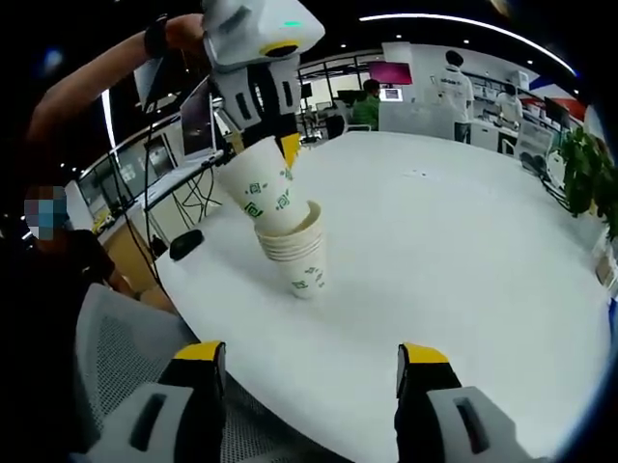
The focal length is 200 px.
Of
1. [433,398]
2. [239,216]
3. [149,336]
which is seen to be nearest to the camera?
[433,398]

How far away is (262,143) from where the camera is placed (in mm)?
156

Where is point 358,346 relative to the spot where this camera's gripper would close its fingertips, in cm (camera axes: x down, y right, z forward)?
(5.6, 4.3, 7.2)

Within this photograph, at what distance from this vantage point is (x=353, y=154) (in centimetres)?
69.4

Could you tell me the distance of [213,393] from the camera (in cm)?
5.9

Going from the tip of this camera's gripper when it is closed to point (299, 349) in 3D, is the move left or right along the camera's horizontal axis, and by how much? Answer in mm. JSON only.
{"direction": "left", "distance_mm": 22}

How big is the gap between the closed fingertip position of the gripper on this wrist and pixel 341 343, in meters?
0.099

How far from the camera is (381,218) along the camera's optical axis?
0.363 metres

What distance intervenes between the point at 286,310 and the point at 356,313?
91 millimetres

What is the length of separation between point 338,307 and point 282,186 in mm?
159

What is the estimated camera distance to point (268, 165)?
165mm

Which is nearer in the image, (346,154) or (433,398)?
(433,398)

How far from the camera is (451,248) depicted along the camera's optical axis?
0.886ft

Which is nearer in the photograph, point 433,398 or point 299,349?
point 433,398

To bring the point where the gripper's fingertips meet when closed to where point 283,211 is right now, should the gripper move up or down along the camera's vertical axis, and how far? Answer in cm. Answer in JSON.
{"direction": "up", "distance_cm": 8.8}

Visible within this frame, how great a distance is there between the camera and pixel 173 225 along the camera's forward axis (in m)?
1.771

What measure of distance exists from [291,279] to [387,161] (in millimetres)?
544

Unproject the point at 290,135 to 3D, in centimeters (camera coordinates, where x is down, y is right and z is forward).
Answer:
(-11.3, -2.0, 18.4)

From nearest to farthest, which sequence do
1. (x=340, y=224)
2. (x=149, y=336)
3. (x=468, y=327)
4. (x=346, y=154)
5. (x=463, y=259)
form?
1. (x=468, y=327)
2. (x=149, y=336)
3. (x=463, y=259)
4. (x=340, y=224)
5. (x=346, y=154)

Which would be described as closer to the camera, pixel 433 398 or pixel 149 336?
pixel 433 398

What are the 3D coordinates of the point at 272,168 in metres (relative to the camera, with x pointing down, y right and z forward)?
(-0.069, -0.032, 0.168)

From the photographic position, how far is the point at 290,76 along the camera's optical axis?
0.460ft

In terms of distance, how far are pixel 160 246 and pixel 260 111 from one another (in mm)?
2039

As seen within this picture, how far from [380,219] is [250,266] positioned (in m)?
0.250

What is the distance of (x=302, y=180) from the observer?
22.65 inches

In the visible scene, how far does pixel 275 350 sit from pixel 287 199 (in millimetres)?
171

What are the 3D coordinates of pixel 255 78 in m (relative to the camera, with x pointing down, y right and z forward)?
(-0.158, -0.051, 0.138)
